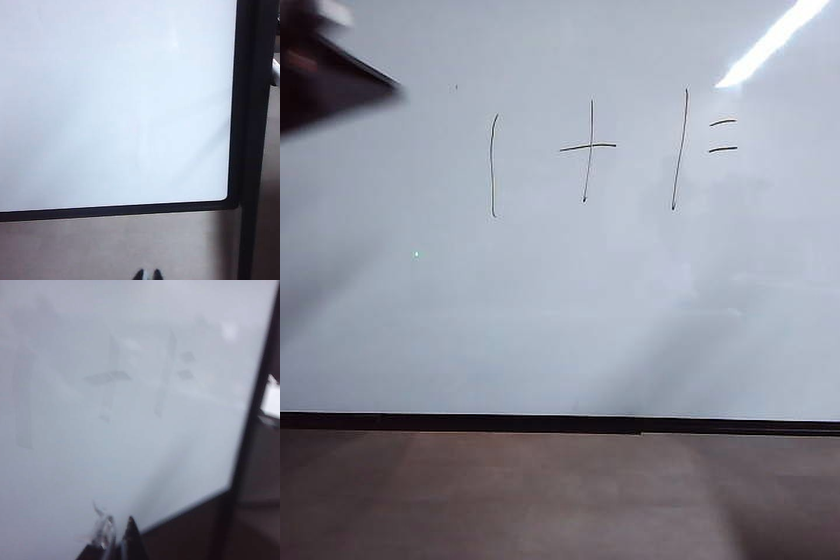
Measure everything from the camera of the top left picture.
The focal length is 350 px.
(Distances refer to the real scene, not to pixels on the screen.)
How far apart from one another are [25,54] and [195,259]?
1064 millimetres

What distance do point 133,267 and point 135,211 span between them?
86.4 centimetres

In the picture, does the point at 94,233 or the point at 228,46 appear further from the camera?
the point at 94,233

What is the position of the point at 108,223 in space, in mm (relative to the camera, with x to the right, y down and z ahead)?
(-126, 341, 1452)

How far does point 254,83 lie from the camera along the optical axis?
1.139 feet

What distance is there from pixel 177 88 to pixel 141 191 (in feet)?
0.473

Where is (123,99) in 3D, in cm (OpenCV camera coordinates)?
(-1.8, -4.4, 38.0)

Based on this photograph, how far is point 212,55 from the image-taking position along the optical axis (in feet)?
1.149

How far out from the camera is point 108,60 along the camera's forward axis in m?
0.359

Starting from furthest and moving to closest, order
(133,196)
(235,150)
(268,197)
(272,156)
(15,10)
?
1. (272,156)
2. (268,197)
3. (133,196)
4. (235,150)
5. (15,10)

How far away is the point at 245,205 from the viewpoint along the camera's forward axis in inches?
16.84

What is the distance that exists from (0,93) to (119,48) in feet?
0.437

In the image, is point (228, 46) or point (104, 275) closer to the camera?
point (228, 46)

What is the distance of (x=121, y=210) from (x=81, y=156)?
0.308 feet

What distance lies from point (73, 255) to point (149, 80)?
110.3 cm

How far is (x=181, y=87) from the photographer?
1.214 feet

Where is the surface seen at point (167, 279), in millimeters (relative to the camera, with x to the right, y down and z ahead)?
(91, 471, 1185)

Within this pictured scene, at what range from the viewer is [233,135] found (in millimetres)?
393

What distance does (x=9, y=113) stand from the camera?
0.394 meters

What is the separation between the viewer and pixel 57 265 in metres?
1.296

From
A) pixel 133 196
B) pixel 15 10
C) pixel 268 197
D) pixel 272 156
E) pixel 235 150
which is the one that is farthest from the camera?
pixel 272 156

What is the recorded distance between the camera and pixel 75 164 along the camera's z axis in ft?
1.393
